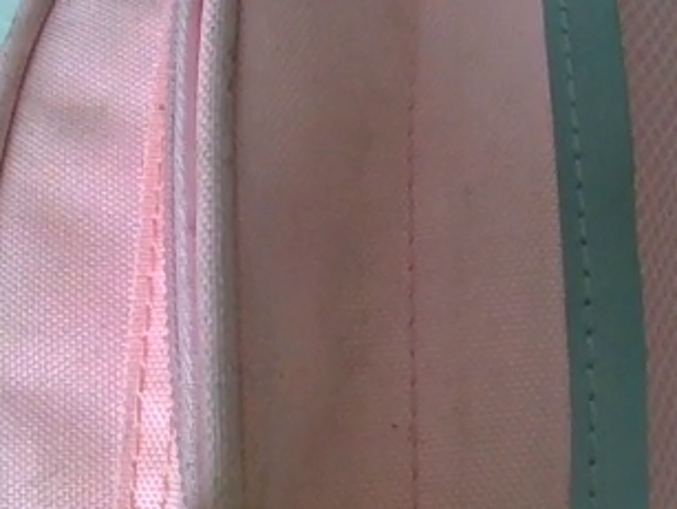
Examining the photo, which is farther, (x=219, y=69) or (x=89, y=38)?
(x=89, y=38)

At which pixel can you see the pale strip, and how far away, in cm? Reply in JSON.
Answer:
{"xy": [592, 166], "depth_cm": 12.5}

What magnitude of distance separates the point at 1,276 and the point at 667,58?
99mm

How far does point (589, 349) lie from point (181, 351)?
0.06 metres

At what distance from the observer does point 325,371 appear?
0.12 m

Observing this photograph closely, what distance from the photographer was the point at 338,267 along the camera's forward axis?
0.12 meters

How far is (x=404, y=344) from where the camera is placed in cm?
12.5

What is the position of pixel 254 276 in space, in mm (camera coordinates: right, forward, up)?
(-11, 110, -3)

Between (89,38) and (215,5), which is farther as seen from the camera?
(89,38)

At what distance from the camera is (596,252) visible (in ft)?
0.40

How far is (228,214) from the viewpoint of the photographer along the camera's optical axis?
10.2 centimetres

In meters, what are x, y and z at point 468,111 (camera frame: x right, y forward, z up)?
(0.019, 0.132, 0.021)

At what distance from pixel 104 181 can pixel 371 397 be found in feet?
0.16

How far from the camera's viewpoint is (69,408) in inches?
4.63

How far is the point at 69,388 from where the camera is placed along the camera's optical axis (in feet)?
0.39

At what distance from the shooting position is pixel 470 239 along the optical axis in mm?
128
